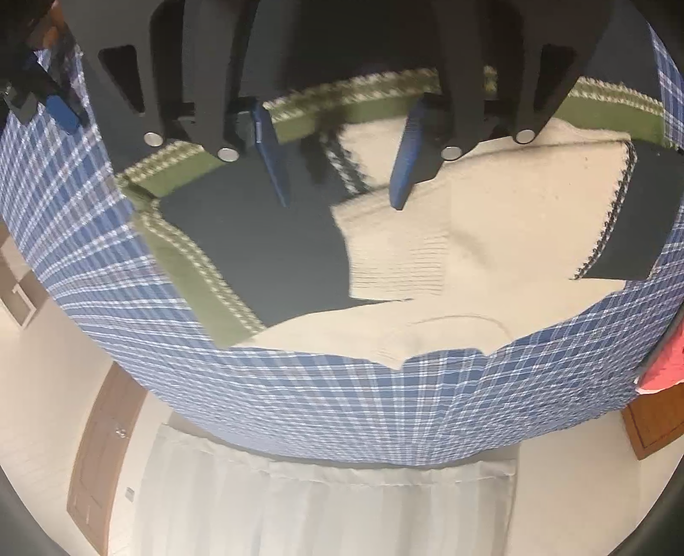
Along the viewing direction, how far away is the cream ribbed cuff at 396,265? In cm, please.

17.4 cm.

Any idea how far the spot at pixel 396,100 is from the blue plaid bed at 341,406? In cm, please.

42.5 cm.

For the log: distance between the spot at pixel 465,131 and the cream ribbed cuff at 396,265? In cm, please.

11.6 cm.

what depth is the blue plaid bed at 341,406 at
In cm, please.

39.8 cm.

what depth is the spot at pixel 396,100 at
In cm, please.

11.3 cm.

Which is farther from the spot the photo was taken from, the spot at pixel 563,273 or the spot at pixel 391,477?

The spot at pixel 391,477.

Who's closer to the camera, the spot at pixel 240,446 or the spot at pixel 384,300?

The spot at pixel 384,300.

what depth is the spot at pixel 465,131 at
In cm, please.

6.4 cm.

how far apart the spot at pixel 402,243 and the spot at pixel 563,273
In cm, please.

15.1 cm.

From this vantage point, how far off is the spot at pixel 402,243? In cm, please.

16.0 cm.

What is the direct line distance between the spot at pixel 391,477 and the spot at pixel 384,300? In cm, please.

90.4 cm.

